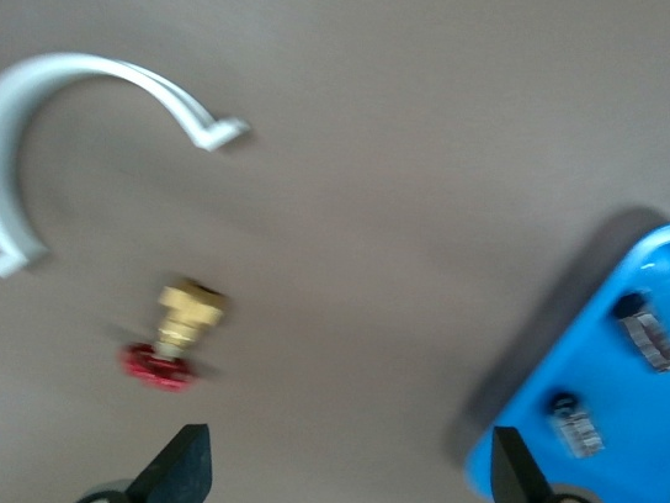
Would the hand remain short of the white curved bracket following a 7 centimetres forward move along its axis? (Y/N)
Y.
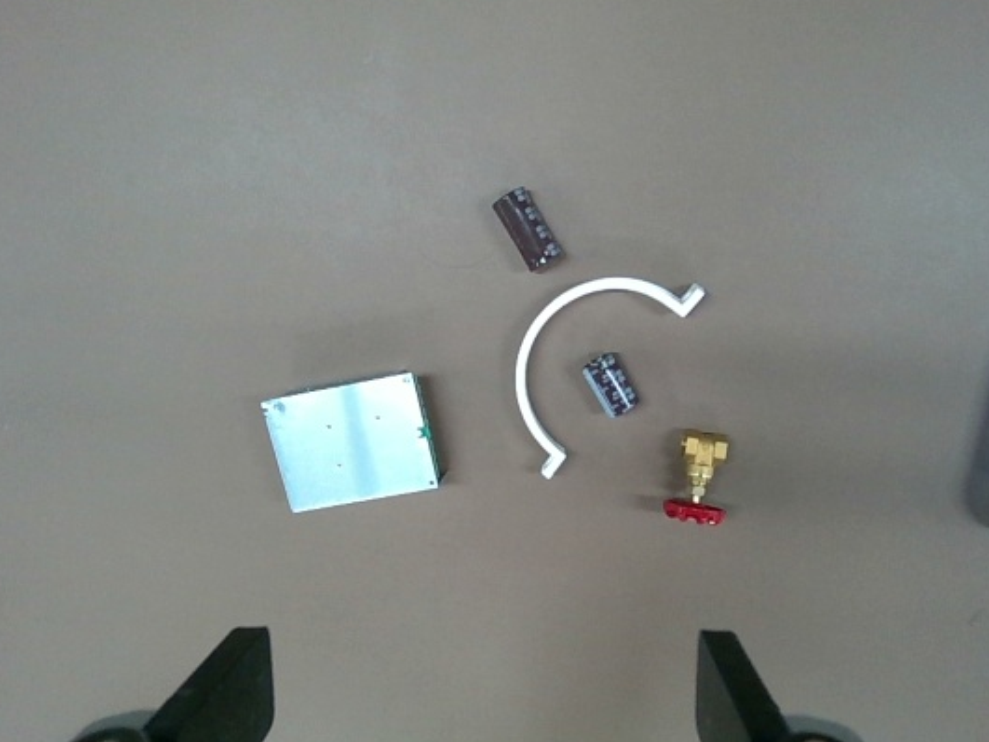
Would the hand remain short of the white half-round clamp near <682, 304> following a 60 centimetres forward move along its axis? (Y/N)
N.
